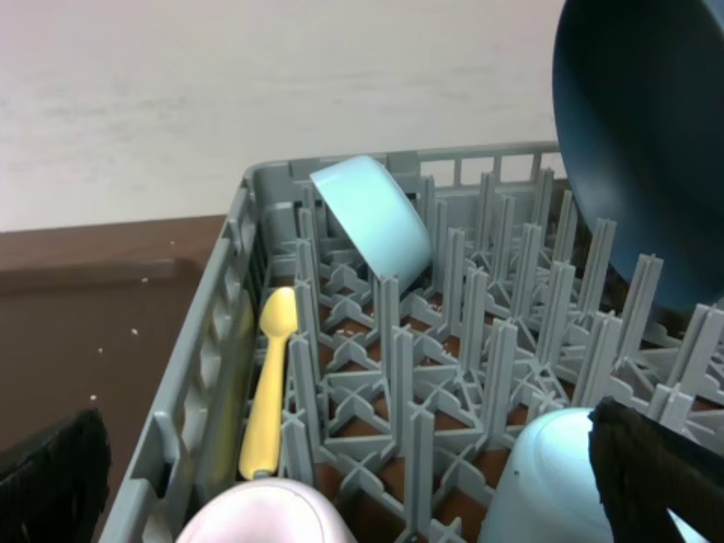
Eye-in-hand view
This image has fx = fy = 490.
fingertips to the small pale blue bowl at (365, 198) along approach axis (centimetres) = 26.6
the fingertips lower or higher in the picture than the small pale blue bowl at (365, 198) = lower
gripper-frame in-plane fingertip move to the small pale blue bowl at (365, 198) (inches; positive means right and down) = [+0.7, +1.1]
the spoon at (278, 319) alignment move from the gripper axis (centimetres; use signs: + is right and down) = [-4.7, +11.5]
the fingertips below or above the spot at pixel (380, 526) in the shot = above
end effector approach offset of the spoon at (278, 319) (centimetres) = 24.6
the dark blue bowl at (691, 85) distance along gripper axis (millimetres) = 247
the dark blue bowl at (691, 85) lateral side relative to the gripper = right
